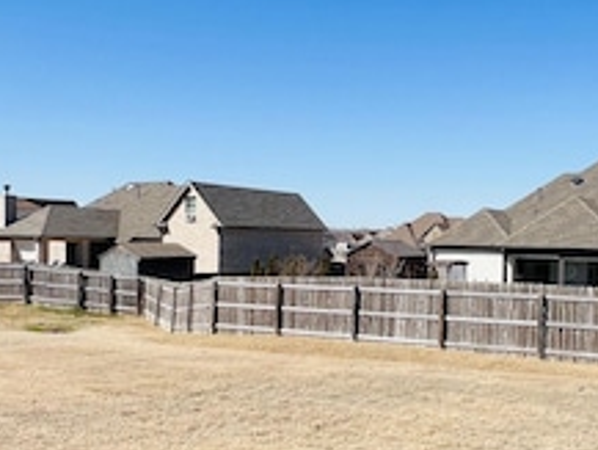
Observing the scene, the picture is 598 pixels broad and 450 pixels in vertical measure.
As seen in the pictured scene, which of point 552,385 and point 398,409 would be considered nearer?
point 398,409

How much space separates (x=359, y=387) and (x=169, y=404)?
372 cm

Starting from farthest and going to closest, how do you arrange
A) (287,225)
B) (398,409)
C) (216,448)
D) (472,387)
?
(287,225)
(472,387)
(398,409)
(216,448)

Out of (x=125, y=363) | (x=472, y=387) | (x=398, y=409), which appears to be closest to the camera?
(x=398, y=409)

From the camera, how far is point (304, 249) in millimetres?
51777

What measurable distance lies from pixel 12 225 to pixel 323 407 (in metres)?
42.1

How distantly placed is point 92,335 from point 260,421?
513 inches

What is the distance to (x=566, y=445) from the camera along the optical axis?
31.9ft

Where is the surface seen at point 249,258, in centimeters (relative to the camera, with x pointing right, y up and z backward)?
(-287, -214, -4662)

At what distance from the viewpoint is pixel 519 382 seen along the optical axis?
1493cm

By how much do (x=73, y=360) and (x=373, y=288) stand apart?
26.9 feet

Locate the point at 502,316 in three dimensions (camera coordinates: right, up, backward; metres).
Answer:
(5.22, -2.34, -18.77)

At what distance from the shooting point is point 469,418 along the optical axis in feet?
37.4

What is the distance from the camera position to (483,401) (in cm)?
1279

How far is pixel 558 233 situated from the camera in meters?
28.2

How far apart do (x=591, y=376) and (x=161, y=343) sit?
444 inches

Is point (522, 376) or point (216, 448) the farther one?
point (522, 376)

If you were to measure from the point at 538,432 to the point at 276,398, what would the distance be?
4.41 metres

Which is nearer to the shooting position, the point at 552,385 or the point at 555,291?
the point at 552,385

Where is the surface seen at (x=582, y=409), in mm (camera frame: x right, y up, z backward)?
(4733, -3083, -12131)

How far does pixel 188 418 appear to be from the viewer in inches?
437

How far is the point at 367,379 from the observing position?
15074mm

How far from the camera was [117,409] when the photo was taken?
38.2ft
